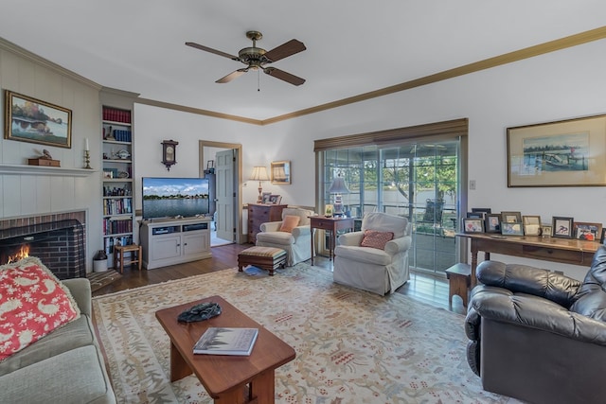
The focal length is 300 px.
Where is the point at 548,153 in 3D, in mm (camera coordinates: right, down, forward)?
(2471, -486, 2980)

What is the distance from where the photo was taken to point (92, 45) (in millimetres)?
2982

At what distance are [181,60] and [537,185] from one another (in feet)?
13.3

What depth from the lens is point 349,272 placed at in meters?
3.65

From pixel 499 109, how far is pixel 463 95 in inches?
17.6

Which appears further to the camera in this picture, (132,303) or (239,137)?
(239,137)

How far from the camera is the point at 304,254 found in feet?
15.9

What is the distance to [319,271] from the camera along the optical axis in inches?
171

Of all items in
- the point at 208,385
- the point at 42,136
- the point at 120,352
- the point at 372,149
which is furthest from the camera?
the point at 372,149

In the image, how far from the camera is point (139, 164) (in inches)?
187

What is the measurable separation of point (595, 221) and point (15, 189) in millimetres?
5679

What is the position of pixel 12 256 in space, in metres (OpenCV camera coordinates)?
(-3.13, 0.59, 3.20)

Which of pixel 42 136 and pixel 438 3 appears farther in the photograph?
pixel 42 136

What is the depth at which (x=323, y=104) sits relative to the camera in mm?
5094

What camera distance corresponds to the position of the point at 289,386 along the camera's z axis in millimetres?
1874

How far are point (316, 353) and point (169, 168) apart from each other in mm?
4120

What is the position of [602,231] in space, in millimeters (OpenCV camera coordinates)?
(2627, 257, 2598)

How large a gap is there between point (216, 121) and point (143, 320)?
4.01 meters

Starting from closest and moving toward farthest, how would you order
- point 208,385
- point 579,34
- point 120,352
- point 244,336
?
1. point 208,385
2. point 244,336
3. point 120,352
4. point 579,34

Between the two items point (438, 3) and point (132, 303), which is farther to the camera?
point (132, 303)

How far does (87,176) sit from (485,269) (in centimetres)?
473

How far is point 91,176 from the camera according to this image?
409 cm

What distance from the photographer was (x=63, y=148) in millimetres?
3699
